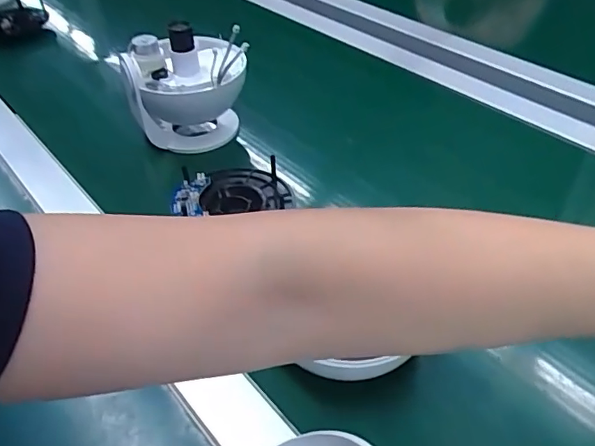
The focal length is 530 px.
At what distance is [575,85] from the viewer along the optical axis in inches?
23.60

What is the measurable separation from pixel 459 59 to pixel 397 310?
0.556m

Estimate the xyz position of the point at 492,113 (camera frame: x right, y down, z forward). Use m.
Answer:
(0.214, -0.120, 0.575)

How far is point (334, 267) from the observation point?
0.198 meters

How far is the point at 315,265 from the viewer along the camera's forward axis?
0.198 meters

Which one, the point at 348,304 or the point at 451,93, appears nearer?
the point at 348,304

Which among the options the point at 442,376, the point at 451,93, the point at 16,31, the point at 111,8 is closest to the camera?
the point at 442,376

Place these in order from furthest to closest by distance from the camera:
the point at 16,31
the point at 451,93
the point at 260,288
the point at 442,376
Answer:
the point at 16,31 > the point at 451,93 > the point at 442,376 > the point at 260,288

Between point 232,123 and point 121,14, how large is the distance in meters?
0.886

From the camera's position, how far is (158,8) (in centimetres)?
110.1

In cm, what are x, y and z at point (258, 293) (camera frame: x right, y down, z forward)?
(-1.4, 2.6, 19.7)

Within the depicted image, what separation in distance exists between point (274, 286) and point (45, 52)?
0.672m

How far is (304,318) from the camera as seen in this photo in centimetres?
20.3

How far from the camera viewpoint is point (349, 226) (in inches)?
8.08

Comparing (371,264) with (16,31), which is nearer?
(371,264)

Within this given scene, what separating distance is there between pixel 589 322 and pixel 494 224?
5.8cm

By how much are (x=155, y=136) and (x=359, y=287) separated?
38.4cm

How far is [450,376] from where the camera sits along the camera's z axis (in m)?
0.369

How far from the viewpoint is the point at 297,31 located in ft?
2.566

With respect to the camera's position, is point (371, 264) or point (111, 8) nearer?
point (371, 264)

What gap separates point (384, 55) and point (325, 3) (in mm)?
192

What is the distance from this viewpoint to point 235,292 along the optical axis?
194 millimetres

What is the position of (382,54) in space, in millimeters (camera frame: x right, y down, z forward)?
(112, -221, 689)
